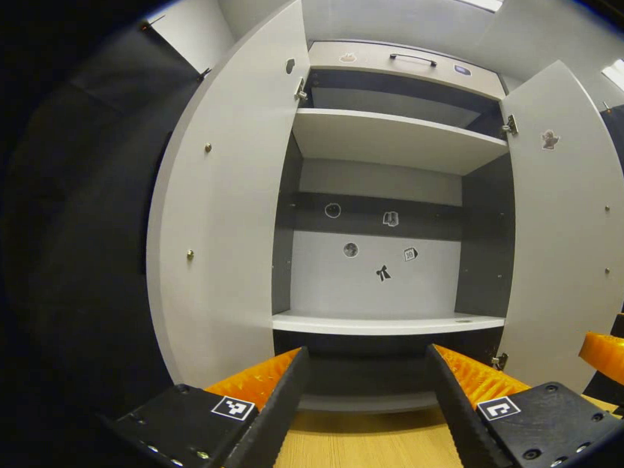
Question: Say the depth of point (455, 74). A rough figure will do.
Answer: I'd estimate 13 inches.

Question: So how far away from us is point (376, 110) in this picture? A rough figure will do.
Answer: Approximately 21 inches.

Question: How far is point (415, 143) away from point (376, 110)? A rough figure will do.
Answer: I get 7 inches.

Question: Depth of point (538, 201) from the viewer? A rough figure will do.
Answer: That's 10 inches.

